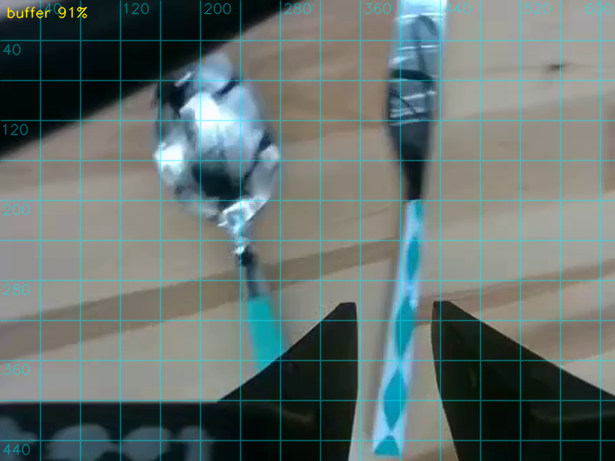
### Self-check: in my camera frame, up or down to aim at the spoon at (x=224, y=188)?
The gripper, to aim squarely at the spoon at (x=224, y=188), must move in the image up.

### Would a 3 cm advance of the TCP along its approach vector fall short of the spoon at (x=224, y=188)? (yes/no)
Yes.

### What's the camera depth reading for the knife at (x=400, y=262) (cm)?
The range from the camera to the knife at (x=400, y=262) is 18.3 cm.

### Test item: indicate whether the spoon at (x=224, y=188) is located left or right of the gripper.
From the hand's current position, the spoon at (x=224, y=188) is to the left.

